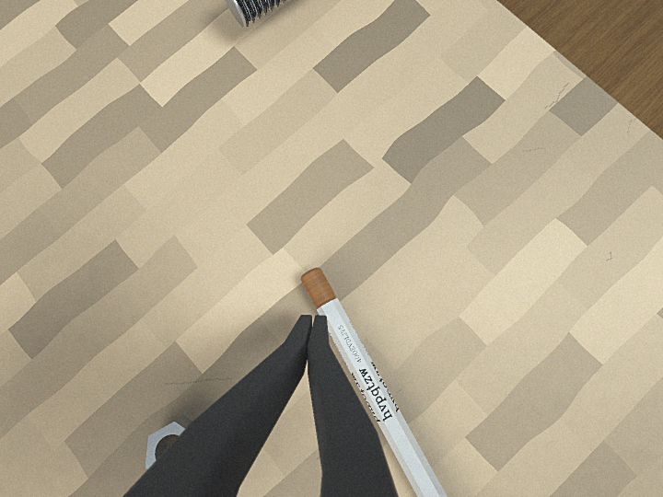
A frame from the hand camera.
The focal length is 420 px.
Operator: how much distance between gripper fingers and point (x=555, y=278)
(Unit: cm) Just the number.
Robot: 10.2
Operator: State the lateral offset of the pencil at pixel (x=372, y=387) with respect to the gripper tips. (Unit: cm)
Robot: right by 2.2
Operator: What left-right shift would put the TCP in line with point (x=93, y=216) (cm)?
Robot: left by 10.1
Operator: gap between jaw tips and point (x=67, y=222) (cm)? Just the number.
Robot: 12.3
